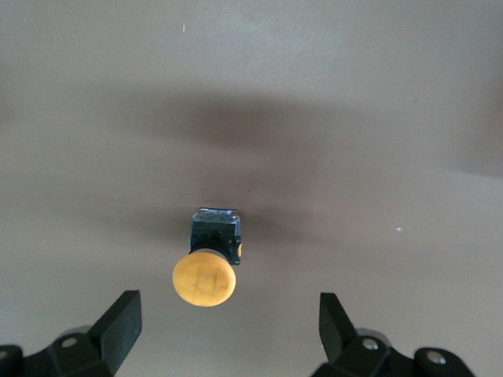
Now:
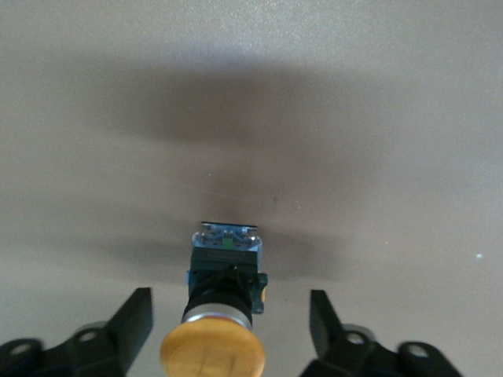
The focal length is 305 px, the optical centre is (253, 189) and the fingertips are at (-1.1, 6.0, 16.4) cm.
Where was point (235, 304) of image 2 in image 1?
[217, 249]
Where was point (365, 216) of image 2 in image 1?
[313, 201]
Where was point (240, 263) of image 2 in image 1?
[223, 230]
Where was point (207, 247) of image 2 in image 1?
[202, 221]
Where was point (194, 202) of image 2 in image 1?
[193, 193]
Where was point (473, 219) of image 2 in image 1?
[390, 202]
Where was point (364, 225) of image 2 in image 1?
[312, 207]
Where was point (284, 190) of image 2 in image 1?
[255, 184]
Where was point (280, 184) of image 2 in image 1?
[253, 180]
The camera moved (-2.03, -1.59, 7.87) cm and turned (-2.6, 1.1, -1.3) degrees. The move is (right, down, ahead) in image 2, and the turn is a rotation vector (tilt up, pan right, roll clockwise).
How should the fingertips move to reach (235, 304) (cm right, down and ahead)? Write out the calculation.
In image 1: (217, 249)
Lens distortion: small
Corrected for the turn = (217, 249) rotated by (2.6, -1.1, 1.3) degrees = (210, 234)
Parallax in y = 234 − 304 = -70 px
Pixels from centre = 234 − 189 = 45 px
Depth = (focal length × move down − pixels from centre × move ahead) ÷ parallax = (305 × (-1.59) − 45 × 7.87) ÷ (-70) = (-484.95 − 354.15) ÷ (-70) = -839.1 ÷ (-70) = 12.0 cm
Right of the camera = (x − centre x) × depth ÷ focal length = (235 − 253) × 12.0 ÷ 305 = -0.7 cm
Down from the camera = (y − centre y) × depth ÷ focal length = (304 − 189) × 12.0 ÷ 305 = 4.5 cm
From the fingertips = (right, down, depth) − fingertips = (-0.7, 4.5, 12.0) − (-1.1, 6.0, 16.4) = (0.4, -1.5, -4.4) cm
Between the fingers? no
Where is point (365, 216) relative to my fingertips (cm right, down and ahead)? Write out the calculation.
In image 1: (313, 201)
Lens distortion: small
Corrected for the turn = (313, 201) rotated by (2.6, -1.1, 1.3) degrees = (307, 188)
Parallax in x = 307 − 365 = -58 px
Pixels from centre = 307 − 253 = 54 px
Depth = (focal length × move right − pixels from centre × move ahead) ÷ parallax = (305 × (-2.03) − 54 × 7.87) ÷ (-58) = (-619.15 − 424.98) ÷ (-58) = -1044.13 ÷ (-58) = 18.0 cm
Right of the camera = (x − centre x) × depth ÷ focal length = (365 − 253) × 18.0 ÷ 305 = 6.6 cm
Down from the camera = (y − centre y) × depth ÷ focal length = (216 − 189) × 18.0 ÷ 305 = 1.6 cm
From the fingertips = (right, down, depth) − fingertips = (6.6, 1.6, 18.0) − (-1.1, 6.0, 16.4) = (7.7, -4.4, 1.6) cm
Between the fingers? no
